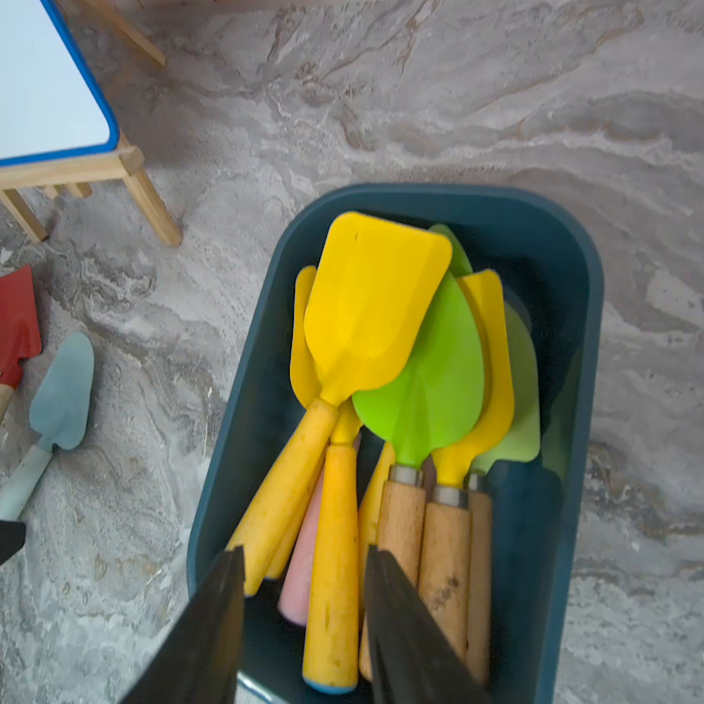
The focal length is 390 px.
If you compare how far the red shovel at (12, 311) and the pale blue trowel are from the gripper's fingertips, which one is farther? red shovel
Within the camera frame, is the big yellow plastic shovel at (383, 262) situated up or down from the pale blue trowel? up
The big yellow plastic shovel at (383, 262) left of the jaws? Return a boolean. false
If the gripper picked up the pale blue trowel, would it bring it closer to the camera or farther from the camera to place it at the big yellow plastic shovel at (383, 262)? closer
